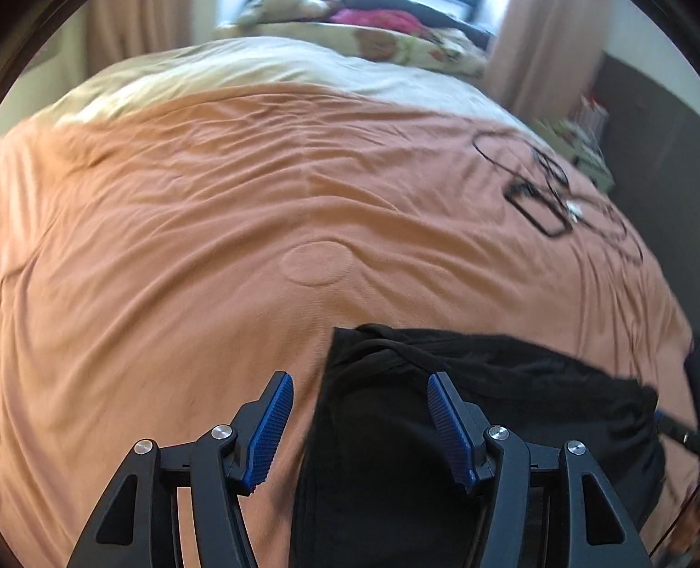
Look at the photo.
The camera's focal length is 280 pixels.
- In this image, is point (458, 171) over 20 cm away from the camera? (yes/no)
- yes
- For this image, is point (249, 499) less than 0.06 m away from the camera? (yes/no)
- no
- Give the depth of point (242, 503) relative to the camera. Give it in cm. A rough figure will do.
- It's roughly 11 cm from the lens.
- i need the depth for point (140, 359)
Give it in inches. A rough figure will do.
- 6 in from the camera.
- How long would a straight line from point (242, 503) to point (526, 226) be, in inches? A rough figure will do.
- It's about 15 in.
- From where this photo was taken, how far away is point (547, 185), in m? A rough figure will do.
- I'd estimate 0.37 m.
